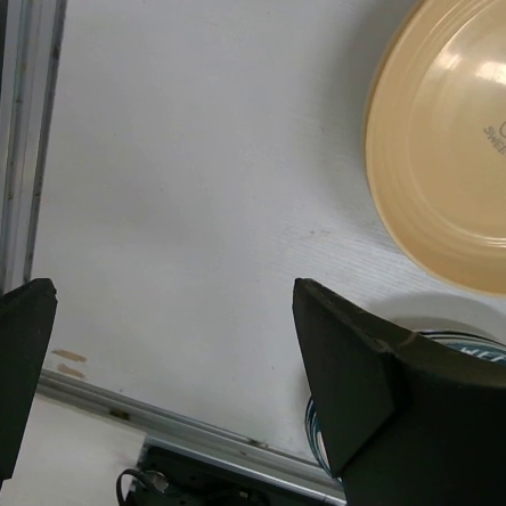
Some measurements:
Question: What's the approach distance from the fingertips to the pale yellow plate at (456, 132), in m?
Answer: 0.124 meters.

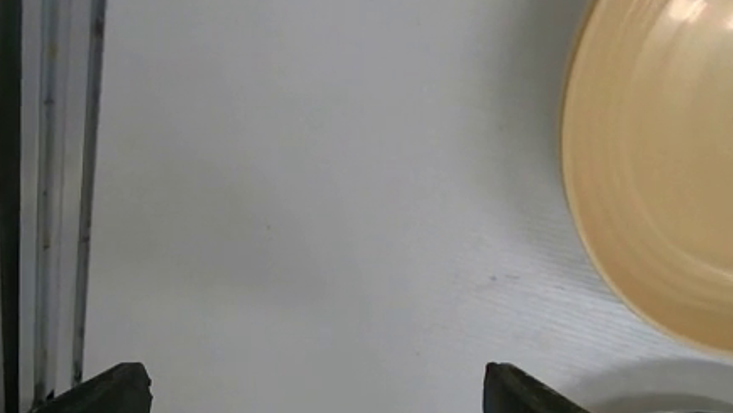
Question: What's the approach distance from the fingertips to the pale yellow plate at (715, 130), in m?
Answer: 0.130 meters.

